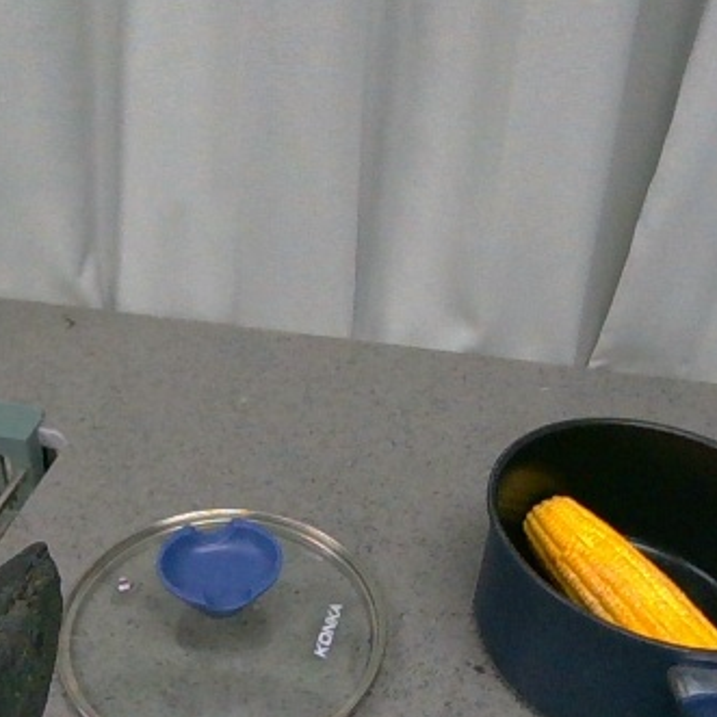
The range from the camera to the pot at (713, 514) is 481 mm.
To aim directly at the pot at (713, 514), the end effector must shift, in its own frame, down.
